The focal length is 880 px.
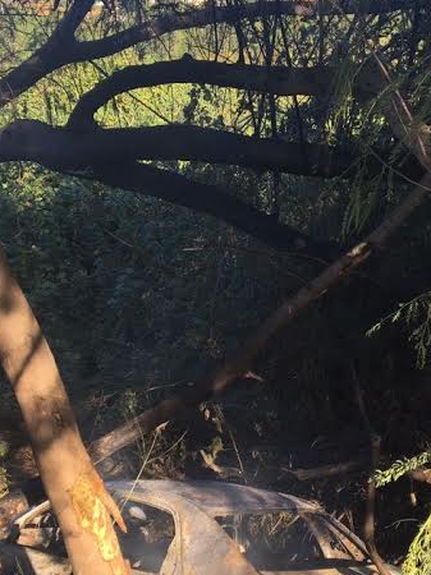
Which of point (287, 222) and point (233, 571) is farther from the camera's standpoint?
point (287, 222)

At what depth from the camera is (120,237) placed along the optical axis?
502 inches

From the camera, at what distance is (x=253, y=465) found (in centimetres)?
702

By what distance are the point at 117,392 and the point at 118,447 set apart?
5.41 ft

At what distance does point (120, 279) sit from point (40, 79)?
4246 mm

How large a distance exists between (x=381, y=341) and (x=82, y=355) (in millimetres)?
4560

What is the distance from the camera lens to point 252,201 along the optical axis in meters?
8.60

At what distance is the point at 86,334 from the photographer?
1083cm

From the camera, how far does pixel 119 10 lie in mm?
7945

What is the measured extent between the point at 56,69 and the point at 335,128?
8.09 ft

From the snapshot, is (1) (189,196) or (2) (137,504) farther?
(1) (189,196)

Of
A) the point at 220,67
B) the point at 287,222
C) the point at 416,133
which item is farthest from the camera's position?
the point at 287,222

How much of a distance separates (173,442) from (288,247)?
188 cm

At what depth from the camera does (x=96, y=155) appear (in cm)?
705

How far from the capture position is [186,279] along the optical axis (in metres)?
9.62

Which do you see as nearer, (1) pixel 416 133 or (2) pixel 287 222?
(1) pixel 416 133

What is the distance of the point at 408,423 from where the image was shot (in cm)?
654

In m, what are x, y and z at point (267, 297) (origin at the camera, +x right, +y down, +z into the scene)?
(0.47, 0.09, 7.95)

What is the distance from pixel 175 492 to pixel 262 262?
2.89 metres

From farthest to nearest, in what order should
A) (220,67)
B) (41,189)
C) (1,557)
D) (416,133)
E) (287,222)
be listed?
(41,189) > (287,222) > (220,67) > (1,557) > (416,133)

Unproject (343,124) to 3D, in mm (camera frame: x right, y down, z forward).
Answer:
(925, -1173, 6443)

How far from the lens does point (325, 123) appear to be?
623 centimetres

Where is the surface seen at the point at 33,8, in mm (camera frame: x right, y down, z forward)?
(-1566, -2404, 7796)
